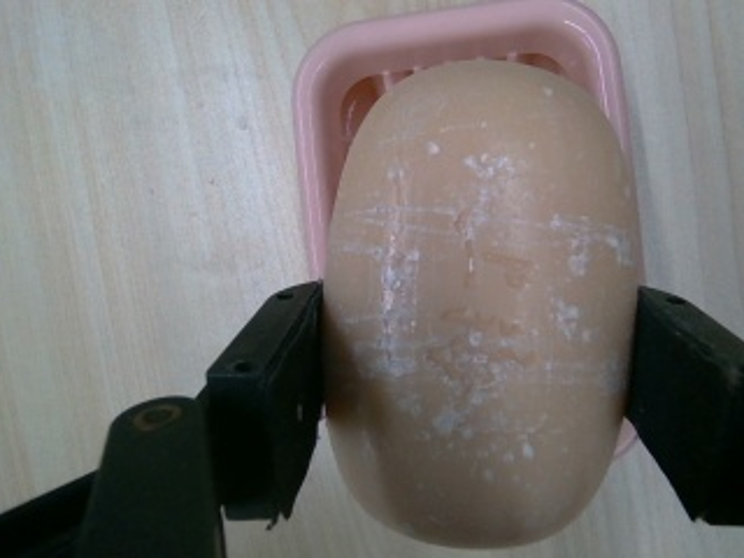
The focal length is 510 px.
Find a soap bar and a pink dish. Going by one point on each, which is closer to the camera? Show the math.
Soap bar: pixel (482, 273), depth: about 7.4 cm
Pink dish: pixel (545, 33), depth: about 12.8 cm
Comparison: 7.4 < 12.8
Answer: soap bar
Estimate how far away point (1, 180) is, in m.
0.175
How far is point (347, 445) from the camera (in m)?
0.084
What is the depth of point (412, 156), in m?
0.077
